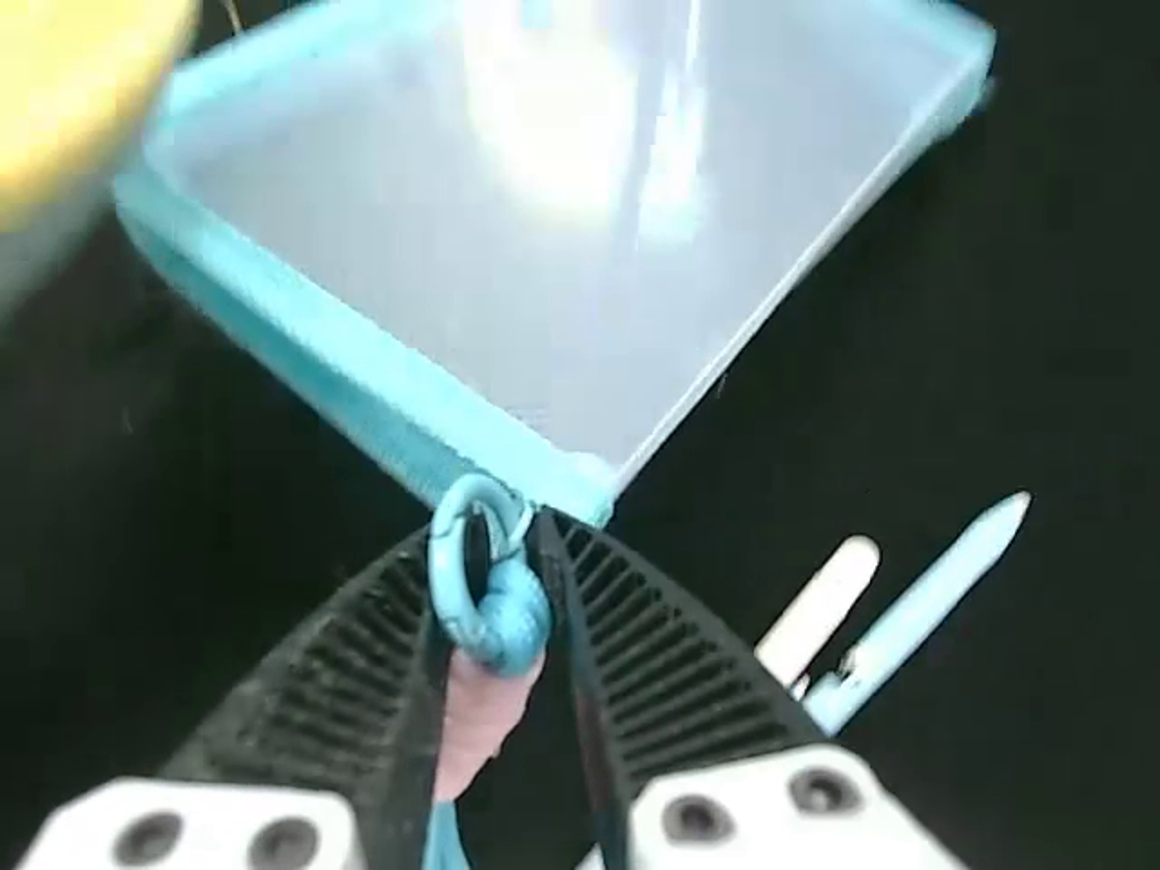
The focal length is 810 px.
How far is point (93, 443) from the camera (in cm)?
21.1
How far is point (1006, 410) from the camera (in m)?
0.26
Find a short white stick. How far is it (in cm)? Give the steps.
Location: (816, 608)
Edge pixels: (800, 591), (840, 623)
Apparent span = √((840 - 800)² + (623 - 591)²) = 51 px
Real span ≈ 1.4 cm
Distance = focal length × real span / apparent span = 810 × 1.4 / 51 = 22.2 cm
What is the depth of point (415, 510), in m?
0.22
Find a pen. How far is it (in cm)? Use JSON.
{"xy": [934, 588], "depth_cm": 23.9}
